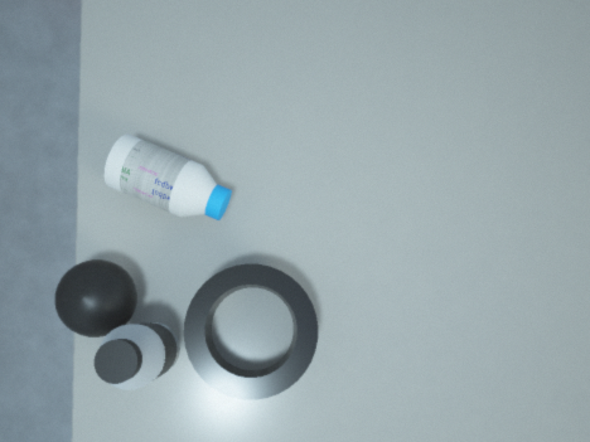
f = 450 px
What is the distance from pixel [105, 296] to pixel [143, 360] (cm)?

7

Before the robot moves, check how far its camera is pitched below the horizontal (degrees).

78

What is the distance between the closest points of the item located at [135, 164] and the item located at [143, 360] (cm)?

10

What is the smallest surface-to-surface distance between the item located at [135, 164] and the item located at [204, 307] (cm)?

5

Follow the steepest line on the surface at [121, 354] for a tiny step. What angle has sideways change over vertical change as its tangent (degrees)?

90

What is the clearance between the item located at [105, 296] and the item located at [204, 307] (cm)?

5

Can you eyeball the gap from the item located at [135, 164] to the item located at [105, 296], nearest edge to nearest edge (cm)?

6

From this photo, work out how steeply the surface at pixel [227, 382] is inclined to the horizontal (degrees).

1

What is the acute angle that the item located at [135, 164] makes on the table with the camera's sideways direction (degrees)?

23

